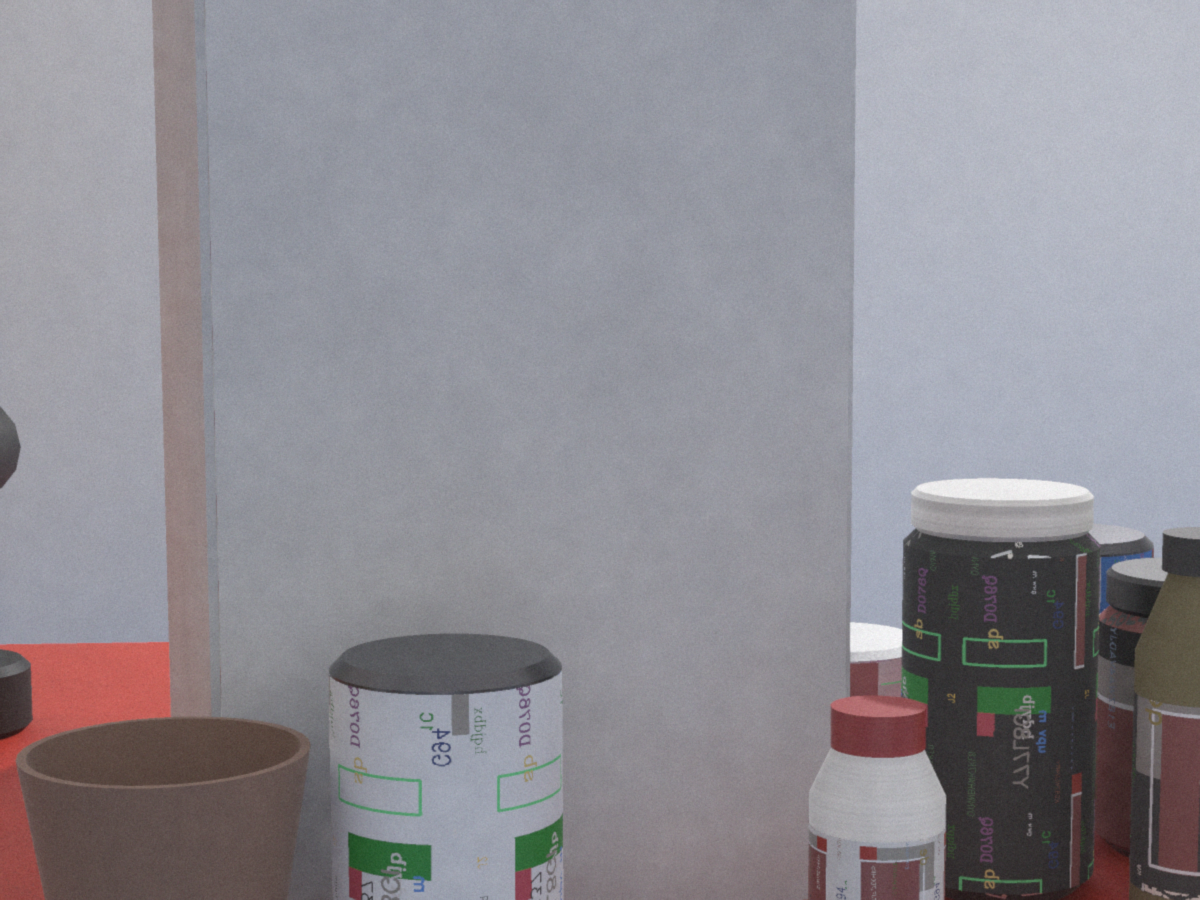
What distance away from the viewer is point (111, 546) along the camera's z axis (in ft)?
15.093

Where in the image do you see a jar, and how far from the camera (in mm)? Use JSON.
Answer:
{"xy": [1007, 678], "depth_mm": 757}

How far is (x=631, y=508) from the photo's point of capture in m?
0.746

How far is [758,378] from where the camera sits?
0.753 metres

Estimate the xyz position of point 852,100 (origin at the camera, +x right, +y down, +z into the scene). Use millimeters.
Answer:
(89, -124, 756)

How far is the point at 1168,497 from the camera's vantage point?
13.358 feet

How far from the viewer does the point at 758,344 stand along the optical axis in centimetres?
75.2

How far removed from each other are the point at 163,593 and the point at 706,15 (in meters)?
3.997

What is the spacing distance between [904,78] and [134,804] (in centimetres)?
364.3

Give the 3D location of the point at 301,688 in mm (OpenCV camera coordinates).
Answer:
(-101, 81, 722)

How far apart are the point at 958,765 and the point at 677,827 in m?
0.103

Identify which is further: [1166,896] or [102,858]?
[1166,896]

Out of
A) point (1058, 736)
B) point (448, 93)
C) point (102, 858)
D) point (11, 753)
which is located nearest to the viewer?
point (102, 858)

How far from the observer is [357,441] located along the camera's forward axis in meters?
0.718

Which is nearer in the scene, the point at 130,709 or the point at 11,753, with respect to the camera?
the point at 11,753

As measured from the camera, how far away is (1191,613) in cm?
72.4

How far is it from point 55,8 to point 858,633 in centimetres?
377.7

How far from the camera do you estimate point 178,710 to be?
87.3 centimetres
